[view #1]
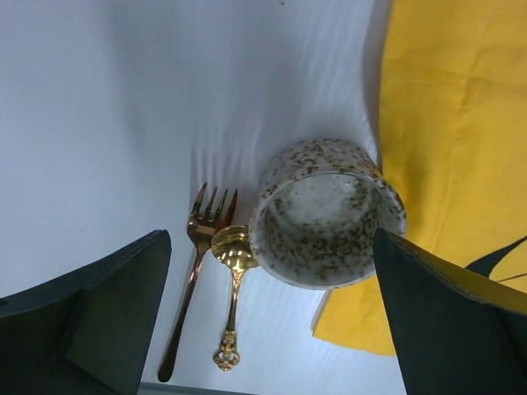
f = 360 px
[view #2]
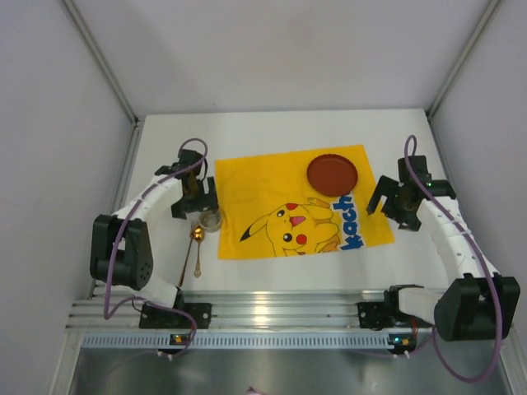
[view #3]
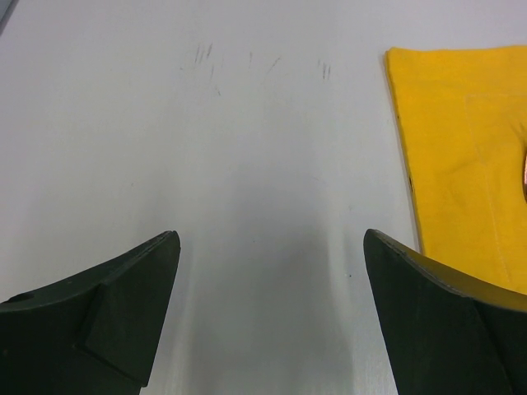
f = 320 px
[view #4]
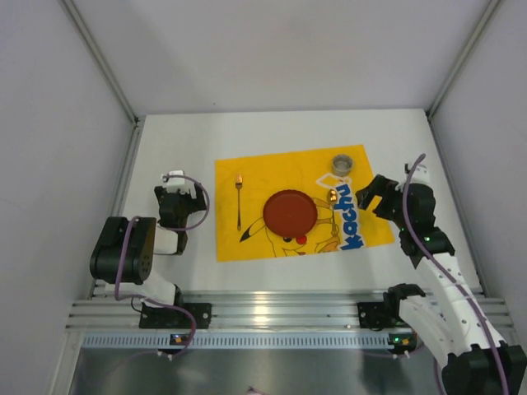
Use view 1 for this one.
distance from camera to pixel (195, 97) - 6.7 inches.
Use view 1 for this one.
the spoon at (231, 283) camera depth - 9.3 inches.
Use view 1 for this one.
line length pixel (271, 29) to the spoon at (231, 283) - 6.2 inches.
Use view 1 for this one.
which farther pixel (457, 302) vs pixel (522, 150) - Pixel (522, 150).
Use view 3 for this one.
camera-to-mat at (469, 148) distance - 8.1 inches.
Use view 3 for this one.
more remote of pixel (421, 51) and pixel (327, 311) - Pixel (421, 51).
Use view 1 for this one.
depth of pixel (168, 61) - 6.3 inches.
